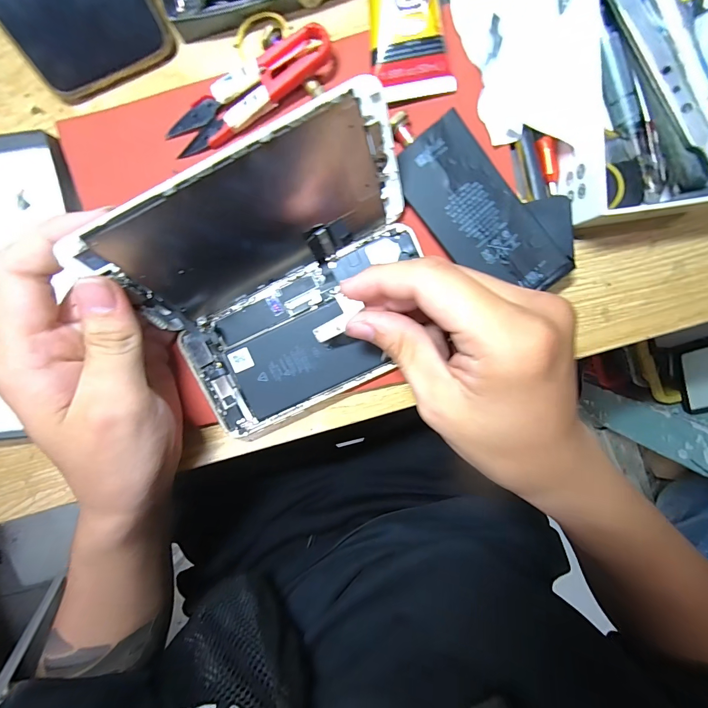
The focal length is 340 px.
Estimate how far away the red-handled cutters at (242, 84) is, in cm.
18.4
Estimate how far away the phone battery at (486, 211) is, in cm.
18.7
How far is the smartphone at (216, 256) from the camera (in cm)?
17.5
